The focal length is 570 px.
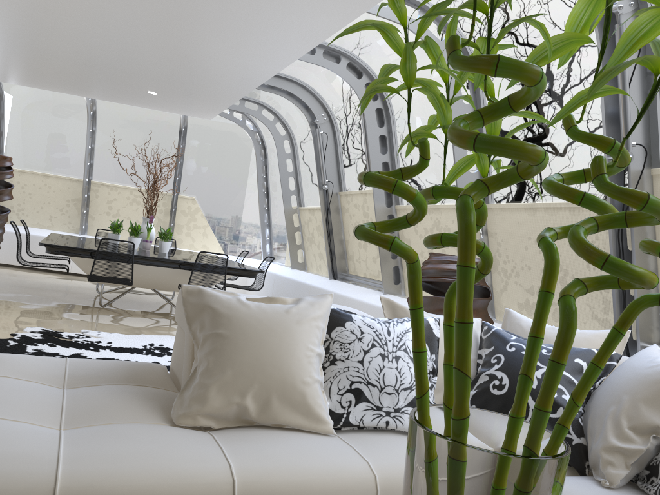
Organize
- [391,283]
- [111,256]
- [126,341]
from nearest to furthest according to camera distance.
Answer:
[126,341], [111,256], [391,283]

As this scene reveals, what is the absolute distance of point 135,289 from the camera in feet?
31.0

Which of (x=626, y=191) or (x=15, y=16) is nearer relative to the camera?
(x=626, y=191)

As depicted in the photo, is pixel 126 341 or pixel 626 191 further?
pixel 126 341

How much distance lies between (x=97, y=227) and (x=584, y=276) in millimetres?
8920

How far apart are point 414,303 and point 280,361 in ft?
4.32

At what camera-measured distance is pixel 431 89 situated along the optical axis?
837 mm

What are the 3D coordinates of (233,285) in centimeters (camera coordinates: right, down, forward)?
(-131, 52, 780)

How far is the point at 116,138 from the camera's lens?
10.2 metres

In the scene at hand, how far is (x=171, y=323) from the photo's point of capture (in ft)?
22.0

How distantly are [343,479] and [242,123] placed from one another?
28.7 feet

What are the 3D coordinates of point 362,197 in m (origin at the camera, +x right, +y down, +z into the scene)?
(0.41, -0.62, 7.13)

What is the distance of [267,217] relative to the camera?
429 inches

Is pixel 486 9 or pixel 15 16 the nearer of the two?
pixel 486 9

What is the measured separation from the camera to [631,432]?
6.40 ft

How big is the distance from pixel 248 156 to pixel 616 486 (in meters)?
9.37

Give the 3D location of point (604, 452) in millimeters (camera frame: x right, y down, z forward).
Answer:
(942, 704, 1959)

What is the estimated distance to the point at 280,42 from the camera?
5.12 m

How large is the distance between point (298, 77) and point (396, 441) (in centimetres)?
599

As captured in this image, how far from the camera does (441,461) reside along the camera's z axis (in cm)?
67

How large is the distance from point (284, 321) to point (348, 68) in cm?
468

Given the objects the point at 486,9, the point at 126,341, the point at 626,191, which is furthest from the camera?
the point at 126,341

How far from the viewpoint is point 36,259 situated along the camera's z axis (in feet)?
32.8
